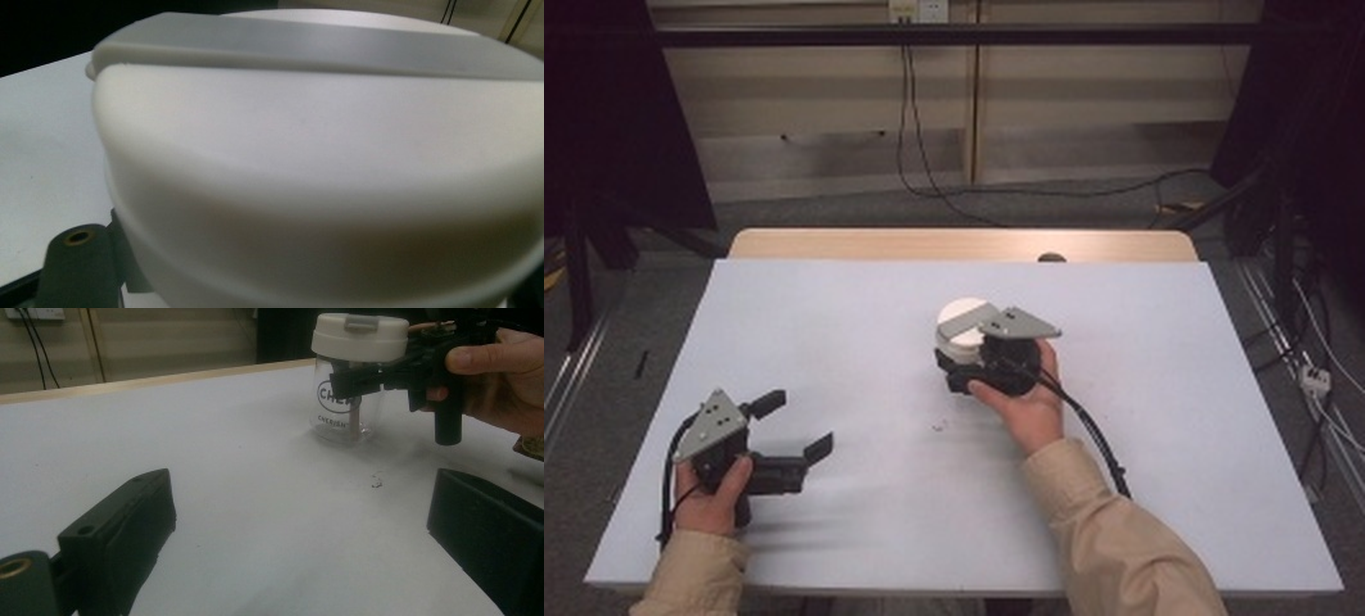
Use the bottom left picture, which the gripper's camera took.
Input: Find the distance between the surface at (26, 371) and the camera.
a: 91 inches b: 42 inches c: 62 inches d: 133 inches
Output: b
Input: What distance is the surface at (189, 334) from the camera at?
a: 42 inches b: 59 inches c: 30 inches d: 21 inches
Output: b
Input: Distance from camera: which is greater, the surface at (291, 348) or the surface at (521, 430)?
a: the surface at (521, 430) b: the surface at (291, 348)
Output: b
